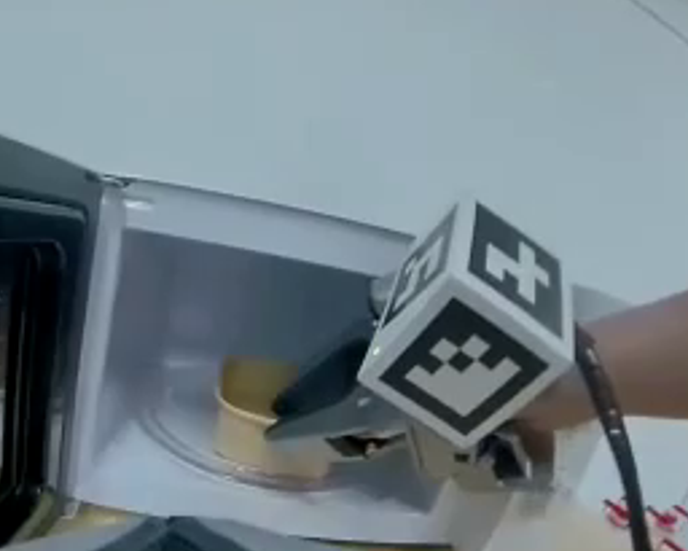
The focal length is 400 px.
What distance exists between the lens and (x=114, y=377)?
0.382 m

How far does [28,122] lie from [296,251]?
0.197 metres

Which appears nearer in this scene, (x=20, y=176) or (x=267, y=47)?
(x=20, y=176)

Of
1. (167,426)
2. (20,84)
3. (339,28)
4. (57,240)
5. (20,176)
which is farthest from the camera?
(167,426)

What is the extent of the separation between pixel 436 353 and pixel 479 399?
0.030 meters

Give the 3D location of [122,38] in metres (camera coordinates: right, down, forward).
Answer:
(-0.131, -0.164, 0.224)

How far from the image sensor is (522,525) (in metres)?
0.329

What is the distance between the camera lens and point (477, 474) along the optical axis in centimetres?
23.6

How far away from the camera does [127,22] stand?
8.90 inches

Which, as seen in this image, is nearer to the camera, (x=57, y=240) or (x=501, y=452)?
(x=57, y=240)

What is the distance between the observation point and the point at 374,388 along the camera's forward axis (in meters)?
0.189

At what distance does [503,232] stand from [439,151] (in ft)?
0.385

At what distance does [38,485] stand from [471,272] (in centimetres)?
24.9

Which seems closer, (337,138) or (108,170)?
(108,170)

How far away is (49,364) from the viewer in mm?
170

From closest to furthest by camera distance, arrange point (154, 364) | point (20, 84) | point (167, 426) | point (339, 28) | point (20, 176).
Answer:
point (20, 176), point (20, 84), point (339, 28), point (167, 426), point (154, 364)

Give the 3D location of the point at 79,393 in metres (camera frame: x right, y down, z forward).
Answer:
(-0.163, 0.076, 0.211)

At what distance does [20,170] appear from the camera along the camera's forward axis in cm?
11.6

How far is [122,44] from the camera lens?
224mm

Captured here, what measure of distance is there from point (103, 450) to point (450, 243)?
279 millimetres

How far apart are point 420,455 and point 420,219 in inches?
5.80

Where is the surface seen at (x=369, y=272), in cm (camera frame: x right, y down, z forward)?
(1.7, -0.2, 27.8)

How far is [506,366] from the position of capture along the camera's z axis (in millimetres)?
172
